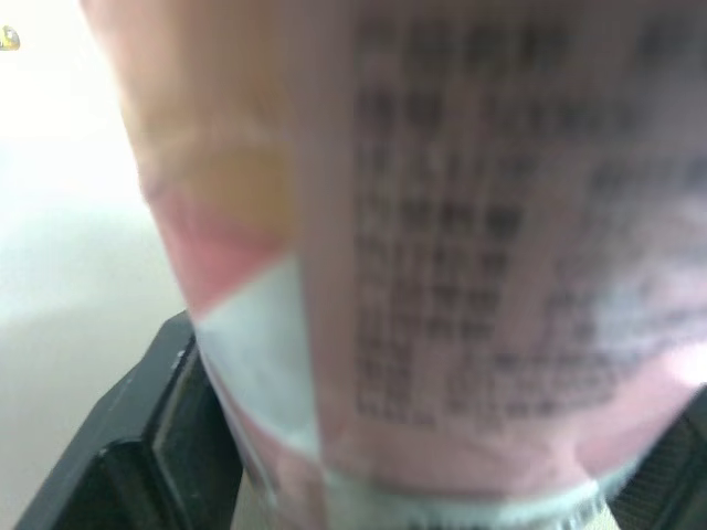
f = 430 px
What is the distance between the camera and the tube at 442,276? Report lengths in cm. Leave out the unit.
4.5
Please report the distance between the lens and the surface at 537,133. Report lengths in cm. Leave out the unit.
3.9
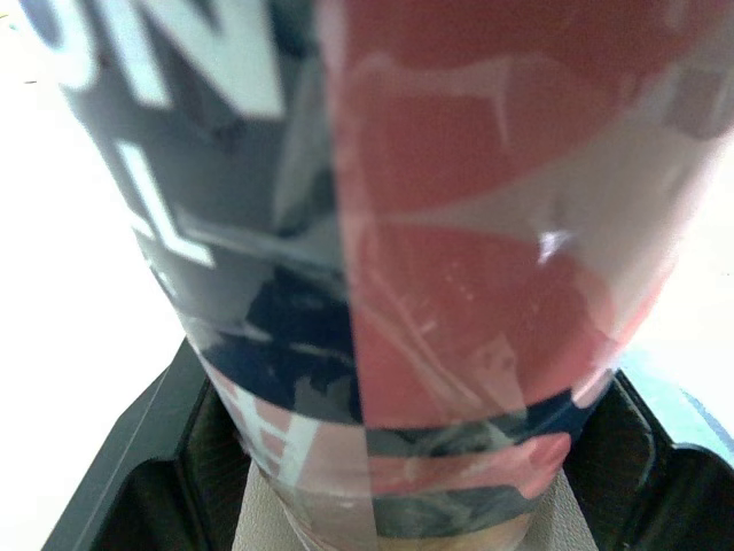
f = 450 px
What is the distance between the camera and the surface at 521,468? Report lengths in cm. Leave out the unit.
6.0
Please report the distance between the lens and the surface at 666,378. Report lengths in cm. Leave out the unit.
6.5
